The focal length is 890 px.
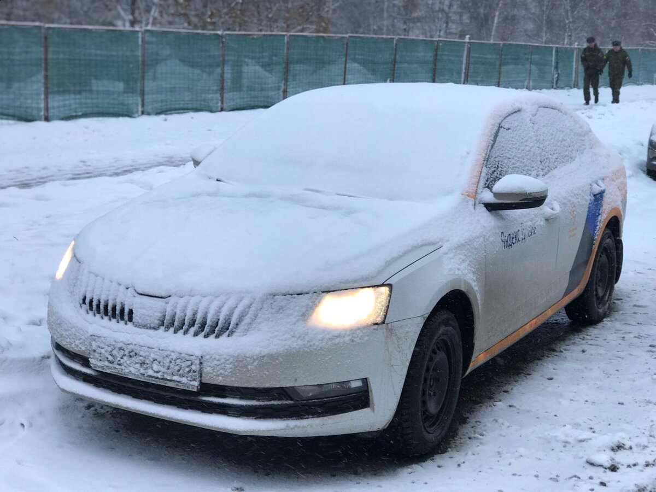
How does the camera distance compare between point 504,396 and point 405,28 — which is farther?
point 405,28

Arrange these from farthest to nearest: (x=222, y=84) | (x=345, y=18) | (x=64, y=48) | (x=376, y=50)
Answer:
(x=345, y=18) → (x=376, y=50) → (x=222, y=84) → (x=64, y=48)

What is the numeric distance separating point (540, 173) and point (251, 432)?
8.18 feet

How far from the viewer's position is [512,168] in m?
4.77

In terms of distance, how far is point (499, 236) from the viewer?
439cm

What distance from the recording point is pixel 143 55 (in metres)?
18.0

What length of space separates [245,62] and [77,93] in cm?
459

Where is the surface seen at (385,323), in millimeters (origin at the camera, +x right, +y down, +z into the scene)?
(227, 308, 3553)

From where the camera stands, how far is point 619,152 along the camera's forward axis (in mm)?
13859

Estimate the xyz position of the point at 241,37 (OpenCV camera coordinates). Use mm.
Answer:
(-1930, -4663, 20031)

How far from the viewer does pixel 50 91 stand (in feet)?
53.8

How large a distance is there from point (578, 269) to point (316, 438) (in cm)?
233

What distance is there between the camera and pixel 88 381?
12.2 feet

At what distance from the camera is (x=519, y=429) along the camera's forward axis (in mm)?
4270

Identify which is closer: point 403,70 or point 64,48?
point 64,48

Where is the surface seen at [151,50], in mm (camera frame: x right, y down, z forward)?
(-3608, -3988, 18234)

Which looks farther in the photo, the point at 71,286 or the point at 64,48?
the point at 64,48

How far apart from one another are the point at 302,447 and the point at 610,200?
3027 mm

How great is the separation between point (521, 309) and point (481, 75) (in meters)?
24.3

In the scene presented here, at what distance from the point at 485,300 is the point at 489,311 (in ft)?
0.33

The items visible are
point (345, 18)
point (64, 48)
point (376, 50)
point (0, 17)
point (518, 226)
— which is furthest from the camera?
point (345, 18)

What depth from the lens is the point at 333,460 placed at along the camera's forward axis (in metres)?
3.90

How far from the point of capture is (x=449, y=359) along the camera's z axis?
4.03 meters
